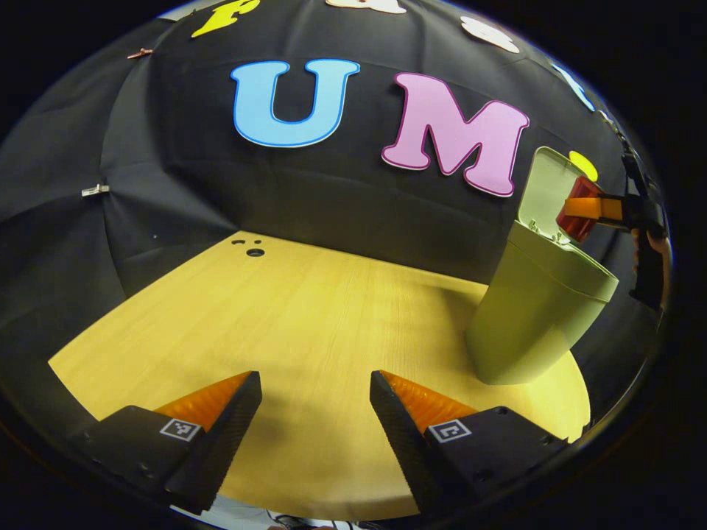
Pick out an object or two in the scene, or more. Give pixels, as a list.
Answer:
- bin [538, 309]

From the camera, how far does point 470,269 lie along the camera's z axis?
681 mm

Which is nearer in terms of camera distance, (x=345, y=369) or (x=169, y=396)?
(x=169, y=396)

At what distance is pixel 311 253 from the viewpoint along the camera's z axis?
2.299ft

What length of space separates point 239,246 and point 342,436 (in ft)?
2.084

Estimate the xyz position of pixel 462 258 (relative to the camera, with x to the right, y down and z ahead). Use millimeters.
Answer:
(332, -26, 664)

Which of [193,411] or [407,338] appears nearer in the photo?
[193,411]

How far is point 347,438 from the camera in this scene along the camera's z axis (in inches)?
9.00

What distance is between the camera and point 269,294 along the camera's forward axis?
0.484m

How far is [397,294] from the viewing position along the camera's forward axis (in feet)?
1.912

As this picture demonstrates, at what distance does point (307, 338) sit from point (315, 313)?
0.076 meters

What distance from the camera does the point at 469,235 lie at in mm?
610

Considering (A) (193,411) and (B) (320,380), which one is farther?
(B) (320,380)

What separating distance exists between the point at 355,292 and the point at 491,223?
1.437 ft

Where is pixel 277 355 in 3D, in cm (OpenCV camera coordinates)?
(-11.8, 16.6, 33.9)

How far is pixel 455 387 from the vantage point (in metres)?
0.338

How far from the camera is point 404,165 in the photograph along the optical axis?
20.34 inches

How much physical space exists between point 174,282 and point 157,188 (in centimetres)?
40.0
